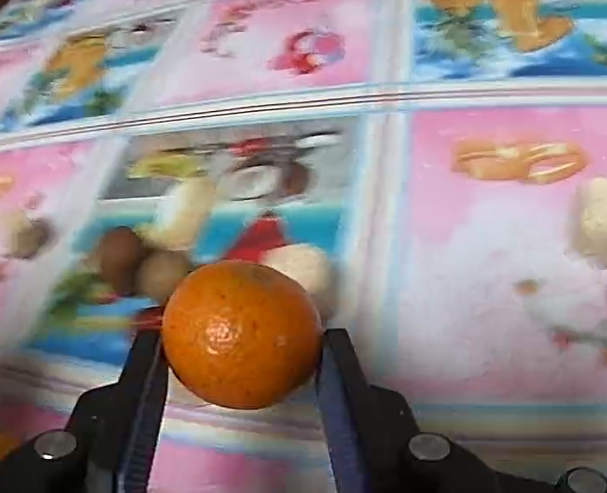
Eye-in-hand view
| the spot at column 352, row 64/the spot at column 383, row 220 farther from lens | the spot at column 352, row 64 |
| the spot at column 526, row 491 or the spot at column 288, row 424 farther away | the spot at column 288, row 424 |
| the spot at column 409, row 387 distance from viewpoint | 154 mm |
| straight-line distance the spot at column 409, row 387 to the spot at column 526, row 491 | 79 mm |
| direct distance the spot at column 288, row 424–the spot at column 449, row 158 | 117 mm |
